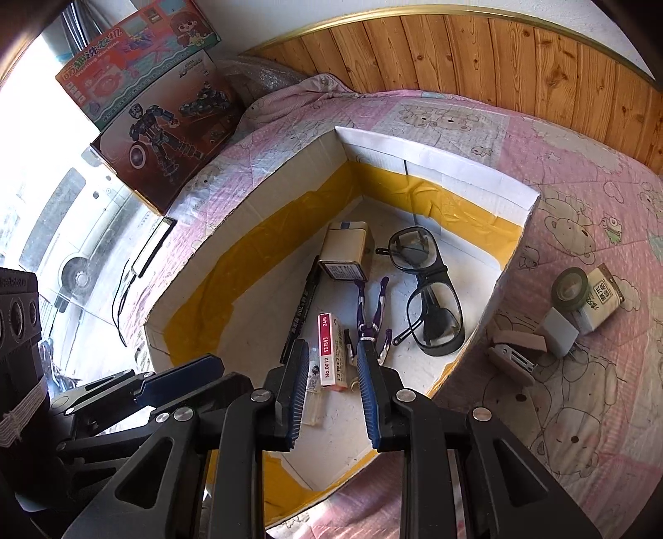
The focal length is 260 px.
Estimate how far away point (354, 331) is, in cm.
25.9
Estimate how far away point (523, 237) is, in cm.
12.4
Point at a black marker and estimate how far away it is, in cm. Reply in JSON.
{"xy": [300, 311], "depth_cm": 28.0}
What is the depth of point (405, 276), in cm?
26.9
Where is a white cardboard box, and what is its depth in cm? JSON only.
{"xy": [435, 159], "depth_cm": 18.5}
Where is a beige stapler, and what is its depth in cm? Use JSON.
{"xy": [514, 356], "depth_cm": 17.6}
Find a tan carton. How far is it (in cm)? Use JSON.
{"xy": [346, 250], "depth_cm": 25.7}
